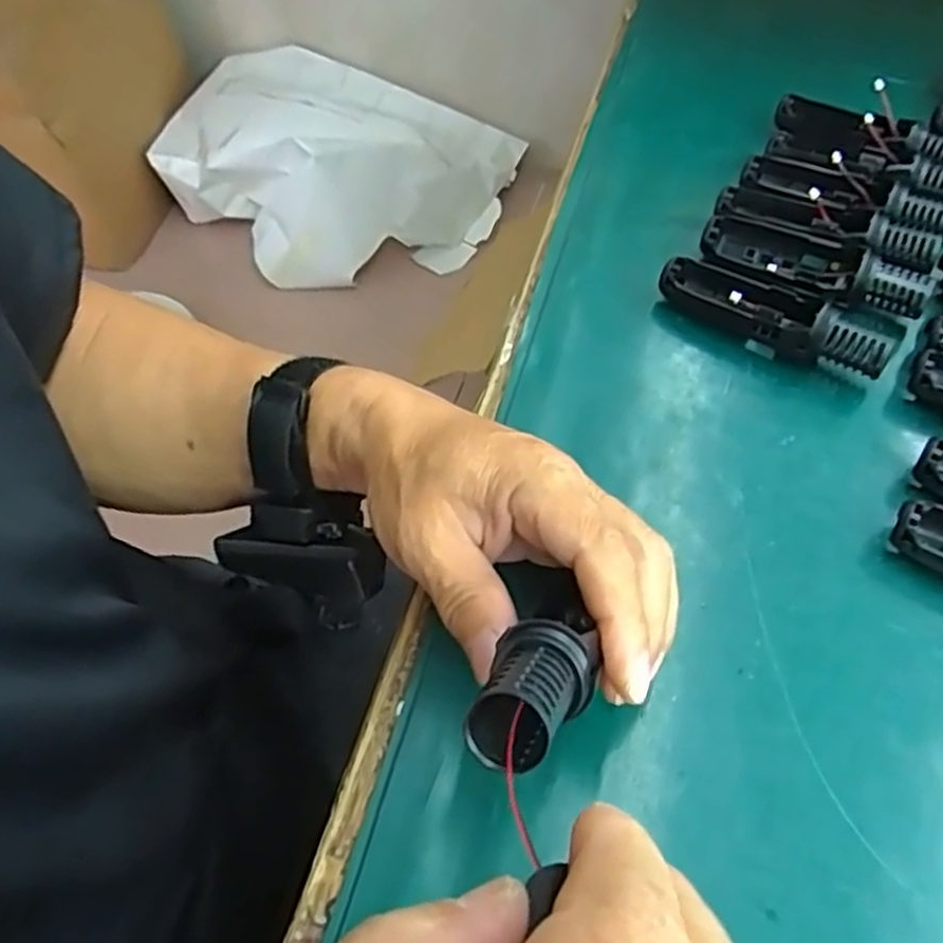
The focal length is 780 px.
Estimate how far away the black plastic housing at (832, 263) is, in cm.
42.8
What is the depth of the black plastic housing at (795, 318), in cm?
40.5
